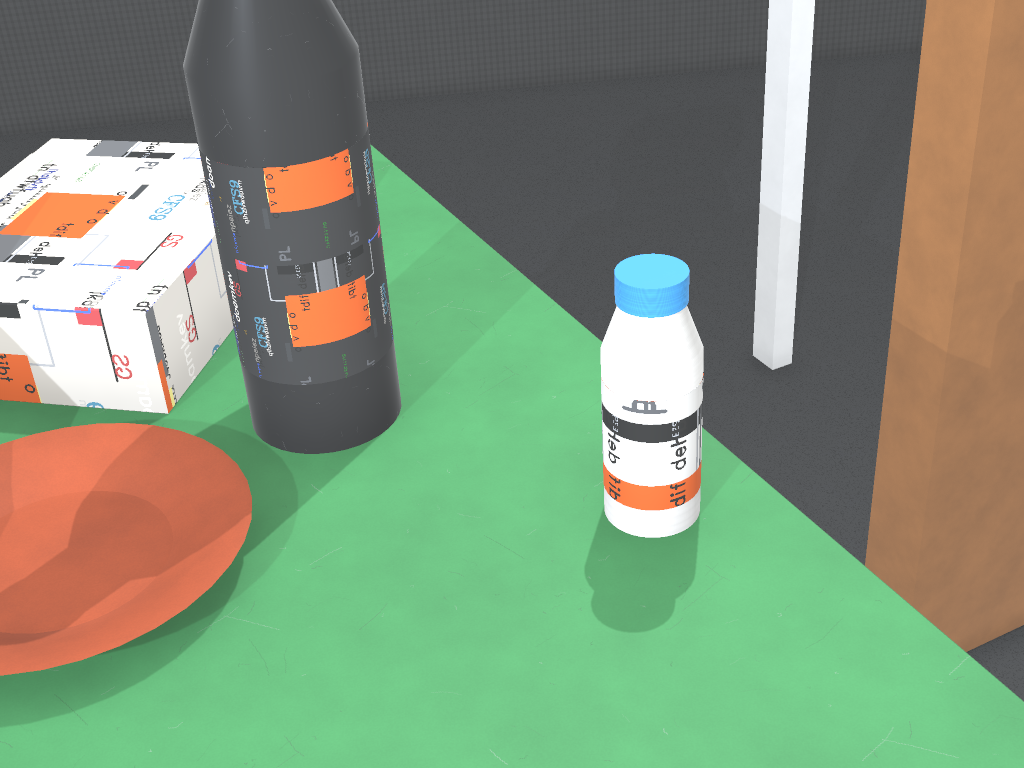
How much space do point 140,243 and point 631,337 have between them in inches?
12.30

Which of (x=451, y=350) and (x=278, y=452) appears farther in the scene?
(x=451, y=350)

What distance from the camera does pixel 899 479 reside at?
159.2 centimetres

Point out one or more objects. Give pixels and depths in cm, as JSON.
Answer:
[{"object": "bottle", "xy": [652, 400], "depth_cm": 55.2}]

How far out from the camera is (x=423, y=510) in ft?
2.020

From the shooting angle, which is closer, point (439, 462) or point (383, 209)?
point (439, 462)

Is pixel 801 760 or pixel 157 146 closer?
pixel 801 760

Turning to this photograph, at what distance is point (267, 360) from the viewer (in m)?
0.634

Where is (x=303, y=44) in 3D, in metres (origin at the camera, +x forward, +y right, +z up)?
(0.560, -0.086, 0.140)

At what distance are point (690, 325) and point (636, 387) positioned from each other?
33mm

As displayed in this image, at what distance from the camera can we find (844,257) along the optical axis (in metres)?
2.680

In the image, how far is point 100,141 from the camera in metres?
0.854

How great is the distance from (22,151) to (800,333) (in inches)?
80.57

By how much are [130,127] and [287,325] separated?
3.070 m

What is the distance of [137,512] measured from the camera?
619mm

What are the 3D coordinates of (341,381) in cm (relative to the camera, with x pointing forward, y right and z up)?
(64.0, -8.0, 0.1)

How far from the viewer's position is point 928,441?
1.522m

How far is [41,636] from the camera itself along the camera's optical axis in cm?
54.9
